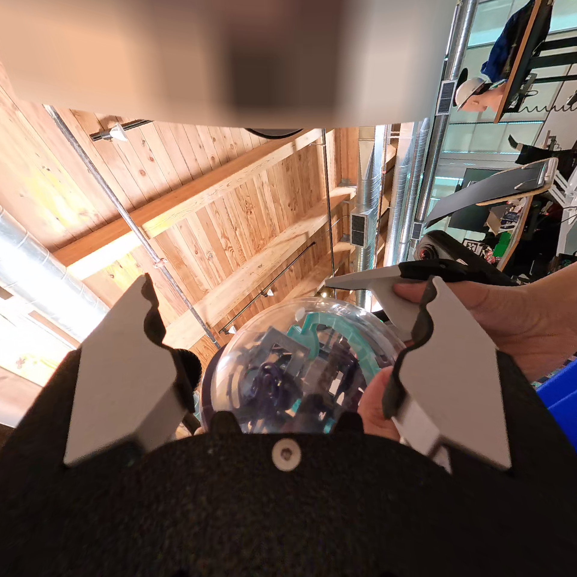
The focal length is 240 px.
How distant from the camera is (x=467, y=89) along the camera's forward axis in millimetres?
2174

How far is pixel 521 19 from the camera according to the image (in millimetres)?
1767

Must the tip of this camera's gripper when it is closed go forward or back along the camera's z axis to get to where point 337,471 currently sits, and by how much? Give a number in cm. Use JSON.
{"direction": "back", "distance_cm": 10.5}

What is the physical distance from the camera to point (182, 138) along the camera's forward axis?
2.289 meters

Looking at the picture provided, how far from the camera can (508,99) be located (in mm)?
2054

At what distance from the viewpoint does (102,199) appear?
198.8 cm

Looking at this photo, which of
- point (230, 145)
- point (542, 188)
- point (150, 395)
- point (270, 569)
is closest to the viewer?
point (270, 569)

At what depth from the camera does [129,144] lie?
199.7 cm

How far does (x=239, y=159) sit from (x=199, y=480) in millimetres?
3079

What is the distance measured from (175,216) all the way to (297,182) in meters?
2.215

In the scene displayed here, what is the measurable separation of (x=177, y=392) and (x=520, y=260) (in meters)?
4.040

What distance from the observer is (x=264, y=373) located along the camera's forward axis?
15.9cm

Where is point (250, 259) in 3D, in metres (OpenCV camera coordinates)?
(-0.549, -0.423, 3.493)

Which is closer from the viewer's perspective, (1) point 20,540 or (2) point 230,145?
(1) point 20,540

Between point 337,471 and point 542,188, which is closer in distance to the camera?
point 337,471

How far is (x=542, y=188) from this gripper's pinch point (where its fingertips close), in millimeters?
1281

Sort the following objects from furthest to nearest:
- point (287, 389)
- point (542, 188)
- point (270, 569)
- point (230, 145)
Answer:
1. point (230, 145)
2. point (542, 188)
3. point (287, 389)
4. point (270, 569)

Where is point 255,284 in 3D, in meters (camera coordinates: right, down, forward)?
(-0.431, -0.058, 3.196)

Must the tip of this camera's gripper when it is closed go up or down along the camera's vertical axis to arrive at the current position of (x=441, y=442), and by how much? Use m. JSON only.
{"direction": "down", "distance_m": 0.051}

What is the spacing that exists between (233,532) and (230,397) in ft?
0.398

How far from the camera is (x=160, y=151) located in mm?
2184

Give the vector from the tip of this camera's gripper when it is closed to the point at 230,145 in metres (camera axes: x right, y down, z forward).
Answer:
(-0.641, -1.572, 2.529)

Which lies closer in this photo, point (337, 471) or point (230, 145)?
point (337, 471)

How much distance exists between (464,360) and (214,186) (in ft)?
8.356

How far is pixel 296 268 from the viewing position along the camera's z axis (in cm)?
451.1

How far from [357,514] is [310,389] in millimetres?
108

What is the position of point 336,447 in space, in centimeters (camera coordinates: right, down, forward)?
(1.0, 3.4, 5.1)
